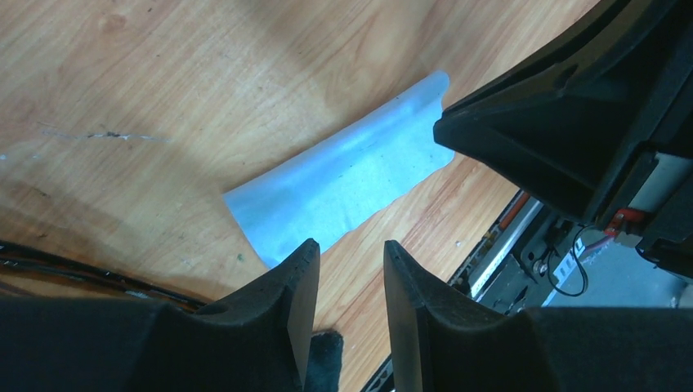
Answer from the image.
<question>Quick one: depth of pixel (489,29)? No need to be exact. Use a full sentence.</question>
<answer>In camera coordinates, pixel (489,29) has a depth of 222 mm.</answer>
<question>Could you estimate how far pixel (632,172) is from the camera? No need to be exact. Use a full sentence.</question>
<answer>The camera is separated from pixel (632,172) by 110 mm.</answer>
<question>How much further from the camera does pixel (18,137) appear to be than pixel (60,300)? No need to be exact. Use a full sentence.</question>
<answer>The camera's distance to pixel (18,137) is greater than its distance to pixel (60,300) by 95 mm.</answer>
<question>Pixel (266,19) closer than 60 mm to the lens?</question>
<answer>No.</answer>
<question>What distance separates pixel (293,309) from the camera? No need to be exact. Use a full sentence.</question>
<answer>The z-distance from the camera to pixel (293,309) is 82 mm.</answer>
